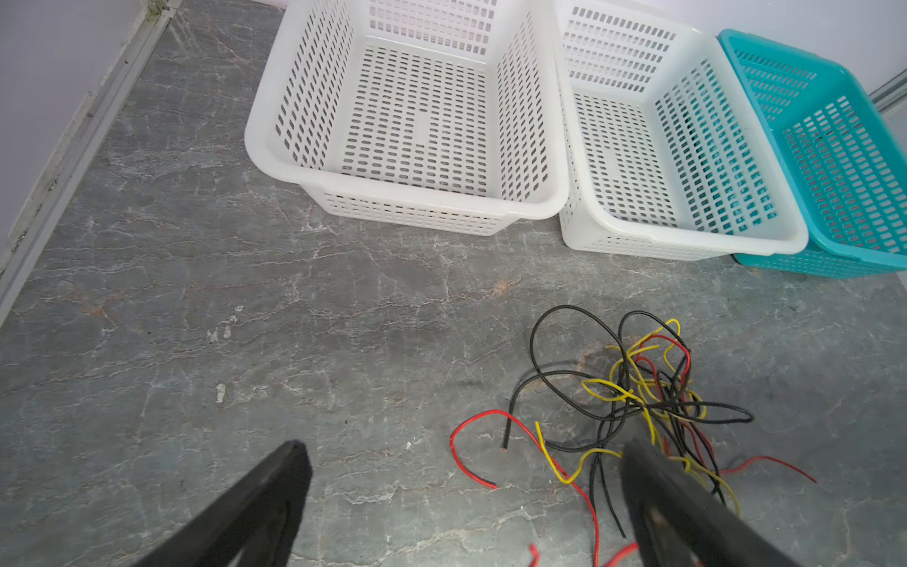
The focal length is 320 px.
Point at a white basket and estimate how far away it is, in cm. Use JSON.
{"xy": [404, 115], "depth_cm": 40.6}
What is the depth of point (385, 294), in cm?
32.4
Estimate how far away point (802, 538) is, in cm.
32.4
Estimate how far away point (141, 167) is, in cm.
31.8
